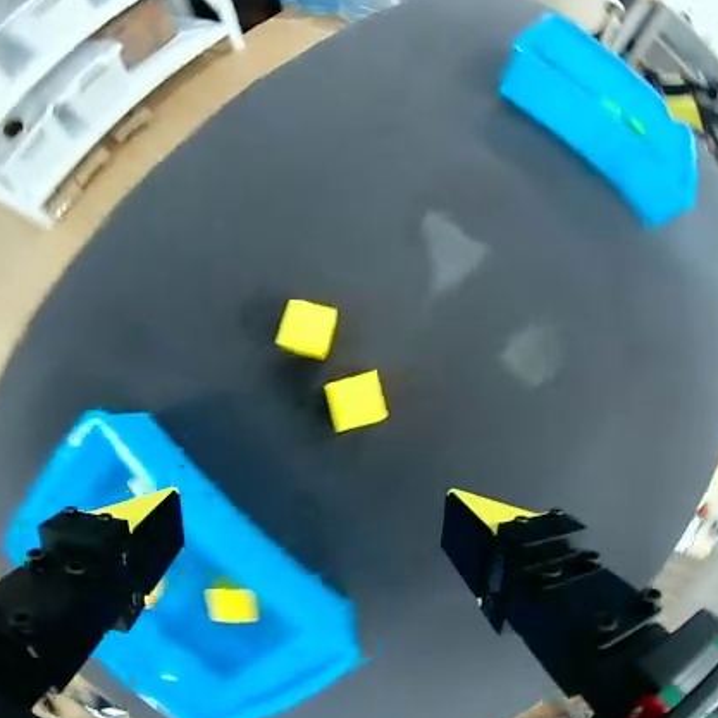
If you convert top-origin pixel y to y-up coordinates using y' = height - y, which has the smaller y', the yellow cube at pixel (357, 405) or the small yellow block at pixel (231, 605)?
=> The small yellow block.
If the photo were rotated 180 degrees, which side of the small yellow block at pixel (231, 605) would the yellow cube at pixel (357, 405) be on, right or left?
=> Left.
To nest the small yellow block at pixel (231, 605) onto the yellow cube at pixel (357, 405), which horizontal direction must the small yellow block at pixel (231, 605) move as the camera sees it: right or left?
=> Right.
